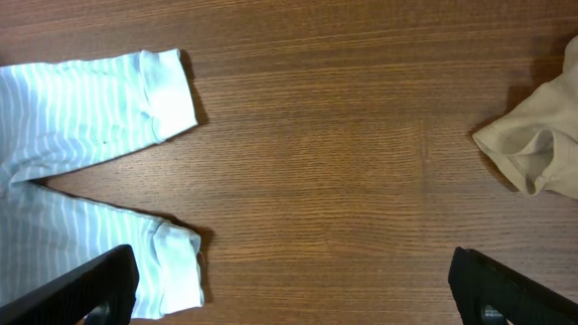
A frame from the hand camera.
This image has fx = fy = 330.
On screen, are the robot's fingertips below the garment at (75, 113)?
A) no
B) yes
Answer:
B)
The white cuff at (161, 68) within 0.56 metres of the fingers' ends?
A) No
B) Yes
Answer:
B)
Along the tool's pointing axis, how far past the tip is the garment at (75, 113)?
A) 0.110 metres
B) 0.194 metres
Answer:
B)
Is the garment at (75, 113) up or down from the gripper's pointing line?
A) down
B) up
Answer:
A)
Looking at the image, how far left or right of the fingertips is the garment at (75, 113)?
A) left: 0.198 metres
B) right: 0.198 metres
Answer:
A)
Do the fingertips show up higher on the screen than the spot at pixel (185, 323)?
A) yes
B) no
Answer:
A)
